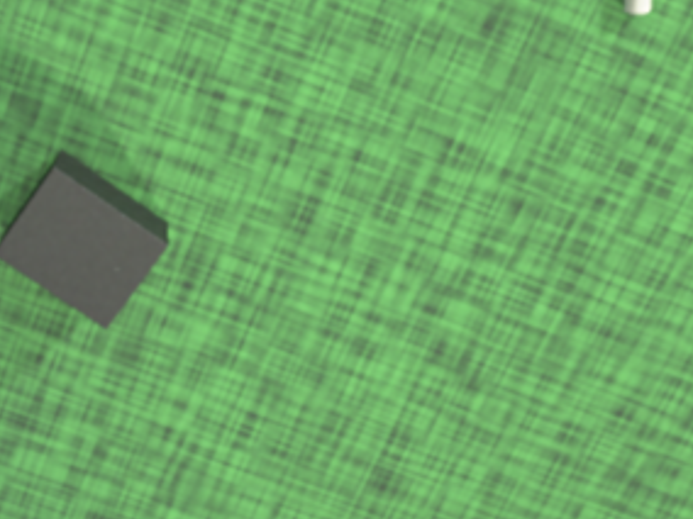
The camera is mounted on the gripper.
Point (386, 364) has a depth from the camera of 37 cm.
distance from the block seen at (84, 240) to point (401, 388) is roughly 12 cm
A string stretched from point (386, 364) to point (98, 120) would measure 12 cm.
